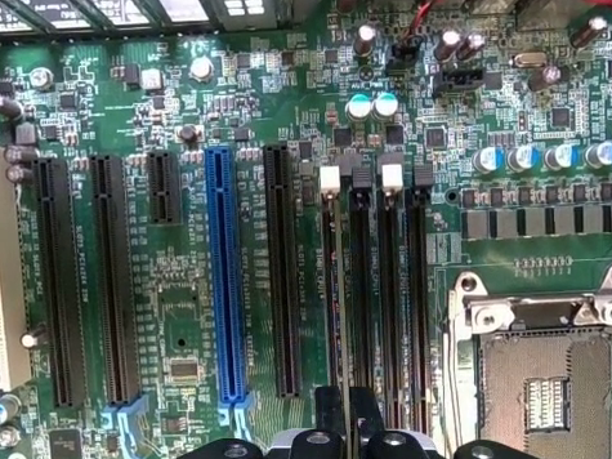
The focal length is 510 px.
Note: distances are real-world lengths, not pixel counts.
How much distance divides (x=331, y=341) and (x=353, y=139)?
0.074 metres

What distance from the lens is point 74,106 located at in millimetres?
187

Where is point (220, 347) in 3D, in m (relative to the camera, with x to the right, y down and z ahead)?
(-0.030, 0.042, 0.178)

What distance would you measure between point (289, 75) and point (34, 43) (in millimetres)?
94

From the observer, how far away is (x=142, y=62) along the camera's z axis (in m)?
0.187

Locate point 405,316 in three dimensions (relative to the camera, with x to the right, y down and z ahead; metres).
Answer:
(0.036, 0.032, 0.185)

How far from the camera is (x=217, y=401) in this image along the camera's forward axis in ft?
0.617

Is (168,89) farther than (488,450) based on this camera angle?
Yes

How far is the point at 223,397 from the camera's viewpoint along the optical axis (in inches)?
6.99

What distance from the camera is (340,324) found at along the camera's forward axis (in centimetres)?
17.8

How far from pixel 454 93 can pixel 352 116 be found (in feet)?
0.127

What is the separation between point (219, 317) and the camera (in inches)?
7.03

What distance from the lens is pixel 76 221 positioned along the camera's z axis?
0.613 feet

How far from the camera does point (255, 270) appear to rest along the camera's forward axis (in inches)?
7.37

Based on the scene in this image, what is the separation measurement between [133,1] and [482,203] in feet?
0.449
